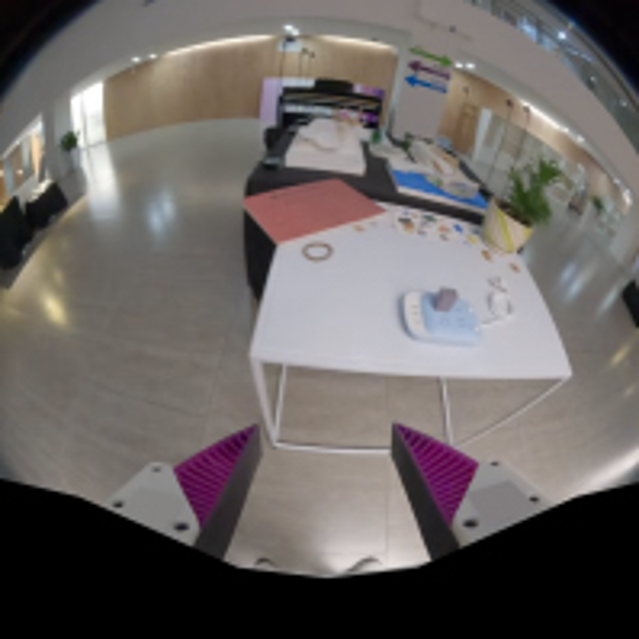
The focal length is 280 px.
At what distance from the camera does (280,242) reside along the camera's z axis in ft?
2.165

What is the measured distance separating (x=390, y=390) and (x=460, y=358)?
854 mm

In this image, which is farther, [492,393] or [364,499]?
[492,393]

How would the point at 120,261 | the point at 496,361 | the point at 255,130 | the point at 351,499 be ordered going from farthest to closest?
the point at 255,130 > the point at 120,261 > the point at 351,499 > the point at 496,361

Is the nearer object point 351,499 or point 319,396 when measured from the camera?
point 351,499

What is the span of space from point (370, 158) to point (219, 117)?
5269mm

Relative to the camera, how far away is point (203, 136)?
147.80 inches

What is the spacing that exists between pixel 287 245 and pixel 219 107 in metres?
5.896

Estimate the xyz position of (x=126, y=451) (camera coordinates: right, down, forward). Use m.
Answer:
(-0.897, 0.601, 0.947)

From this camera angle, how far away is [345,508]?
3.164ft

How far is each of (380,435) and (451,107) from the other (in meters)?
6.024

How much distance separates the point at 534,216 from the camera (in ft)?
2.097

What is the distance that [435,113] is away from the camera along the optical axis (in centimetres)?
274.0

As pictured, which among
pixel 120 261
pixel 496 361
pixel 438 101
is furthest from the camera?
pixel 438 101

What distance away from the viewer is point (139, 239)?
6.090ft

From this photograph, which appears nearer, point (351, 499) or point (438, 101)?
point (351, 499)

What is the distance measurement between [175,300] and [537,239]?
13.978ft

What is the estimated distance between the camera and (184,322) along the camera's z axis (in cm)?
143.0

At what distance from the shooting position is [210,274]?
167.3 cm

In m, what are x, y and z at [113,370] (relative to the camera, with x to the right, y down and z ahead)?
(-1.102, 0.268, 1.176)

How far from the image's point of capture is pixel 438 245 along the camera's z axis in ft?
2.485

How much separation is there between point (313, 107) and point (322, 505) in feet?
13.879

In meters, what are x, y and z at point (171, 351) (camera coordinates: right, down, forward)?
(-0.770, 0.164, 1.312)
